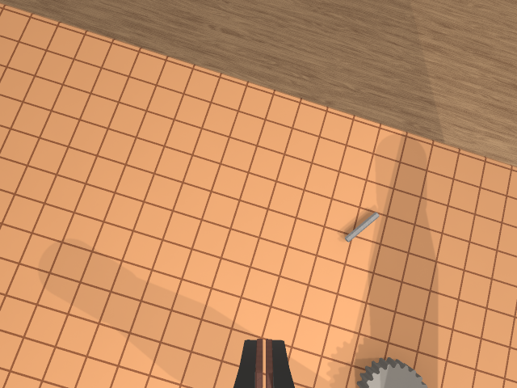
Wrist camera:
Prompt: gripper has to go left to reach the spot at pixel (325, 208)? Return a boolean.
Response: False

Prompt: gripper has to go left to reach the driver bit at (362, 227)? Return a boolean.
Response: False

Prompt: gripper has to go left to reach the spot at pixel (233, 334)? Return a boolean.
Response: True

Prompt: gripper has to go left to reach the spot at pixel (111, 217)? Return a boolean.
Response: True

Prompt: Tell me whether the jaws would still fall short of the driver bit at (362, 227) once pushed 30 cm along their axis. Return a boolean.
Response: False

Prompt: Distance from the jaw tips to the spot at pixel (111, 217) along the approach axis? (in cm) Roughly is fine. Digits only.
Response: 13

